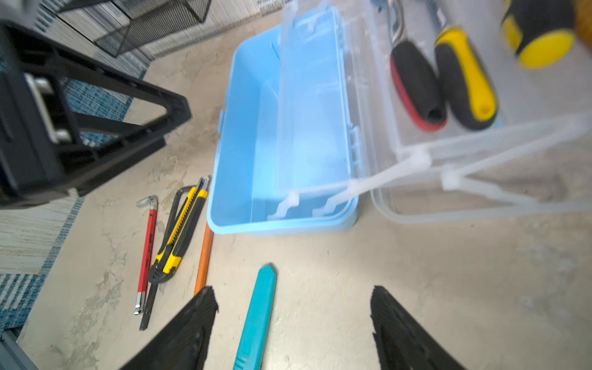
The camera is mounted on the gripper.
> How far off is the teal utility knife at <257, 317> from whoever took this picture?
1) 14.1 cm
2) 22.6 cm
2
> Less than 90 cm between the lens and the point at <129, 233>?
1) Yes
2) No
1
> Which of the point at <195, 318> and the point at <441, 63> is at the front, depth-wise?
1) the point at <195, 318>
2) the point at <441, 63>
1
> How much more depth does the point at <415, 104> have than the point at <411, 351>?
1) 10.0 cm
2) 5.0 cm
2
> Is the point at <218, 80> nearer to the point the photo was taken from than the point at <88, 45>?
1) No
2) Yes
2
